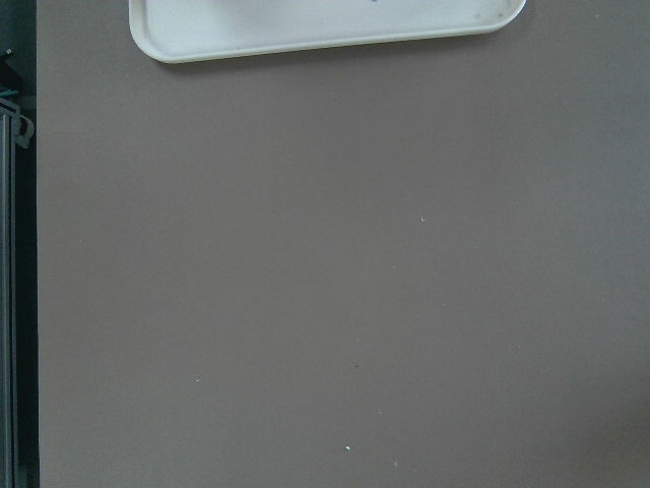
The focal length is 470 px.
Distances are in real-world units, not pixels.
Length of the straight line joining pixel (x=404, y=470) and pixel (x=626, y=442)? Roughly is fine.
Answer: 167 millimeters
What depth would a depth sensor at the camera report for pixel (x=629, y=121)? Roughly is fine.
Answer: 365 millimeters
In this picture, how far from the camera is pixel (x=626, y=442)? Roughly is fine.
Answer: 352 millimeters
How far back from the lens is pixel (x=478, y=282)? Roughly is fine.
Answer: 365 millimeters
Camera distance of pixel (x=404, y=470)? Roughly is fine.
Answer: 361 millimeters
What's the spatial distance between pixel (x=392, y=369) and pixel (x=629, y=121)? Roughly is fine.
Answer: 266 millimeters
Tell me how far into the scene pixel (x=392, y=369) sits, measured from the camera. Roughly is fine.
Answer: 366 millimeters
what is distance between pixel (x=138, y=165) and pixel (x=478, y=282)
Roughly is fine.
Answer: 289 millimeters
